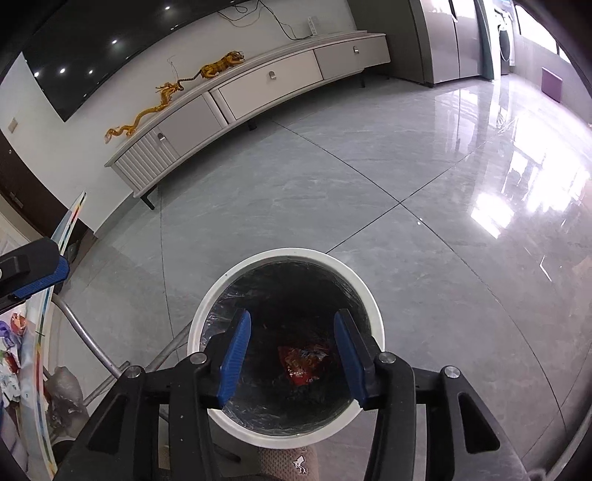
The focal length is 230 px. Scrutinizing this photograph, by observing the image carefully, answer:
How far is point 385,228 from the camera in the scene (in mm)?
577

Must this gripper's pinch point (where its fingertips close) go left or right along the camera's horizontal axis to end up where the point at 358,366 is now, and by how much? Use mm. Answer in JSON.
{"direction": "right", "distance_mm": 24}

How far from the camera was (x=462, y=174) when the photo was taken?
57.9cm

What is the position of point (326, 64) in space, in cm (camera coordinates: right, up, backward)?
(19.6, 109.4, -93.0)

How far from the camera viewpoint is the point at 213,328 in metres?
0.308

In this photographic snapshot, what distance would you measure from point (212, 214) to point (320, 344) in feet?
2.211

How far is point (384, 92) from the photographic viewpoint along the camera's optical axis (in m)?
1.020

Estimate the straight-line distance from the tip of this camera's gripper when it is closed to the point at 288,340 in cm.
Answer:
30.9

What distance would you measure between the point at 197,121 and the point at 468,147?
123.2 cm

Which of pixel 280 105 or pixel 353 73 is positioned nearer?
pixel 353 73

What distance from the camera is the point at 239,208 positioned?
0.818m

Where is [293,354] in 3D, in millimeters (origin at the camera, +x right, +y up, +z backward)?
(3, -182, -404)

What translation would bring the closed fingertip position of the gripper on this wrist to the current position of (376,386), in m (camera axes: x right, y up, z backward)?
(0.029, -0.009, 0.062)

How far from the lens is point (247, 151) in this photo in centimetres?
104.3

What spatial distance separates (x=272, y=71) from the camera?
2.879ft

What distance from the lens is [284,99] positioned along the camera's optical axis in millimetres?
1028

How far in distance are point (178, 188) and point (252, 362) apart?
108.6cm

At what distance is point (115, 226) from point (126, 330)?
3.050 ft

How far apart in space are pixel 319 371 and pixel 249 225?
52.4cm

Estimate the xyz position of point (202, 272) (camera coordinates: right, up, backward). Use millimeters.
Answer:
(-297, -46, -712)

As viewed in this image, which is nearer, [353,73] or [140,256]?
[140,256]

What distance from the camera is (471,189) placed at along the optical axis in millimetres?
540

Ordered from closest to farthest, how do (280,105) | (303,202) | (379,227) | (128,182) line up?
(379,227) → (303,202) → (128,182) → (280,105)

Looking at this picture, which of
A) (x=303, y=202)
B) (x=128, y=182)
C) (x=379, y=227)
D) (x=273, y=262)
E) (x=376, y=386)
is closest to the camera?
(x=376, y=386)

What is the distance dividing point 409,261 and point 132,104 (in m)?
1.520

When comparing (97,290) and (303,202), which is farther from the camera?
(97,290)

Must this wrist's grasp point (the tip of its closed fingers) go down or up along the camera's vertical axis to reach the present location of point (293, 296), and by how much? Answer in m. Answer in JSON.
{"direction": "down", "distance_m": 0.028}
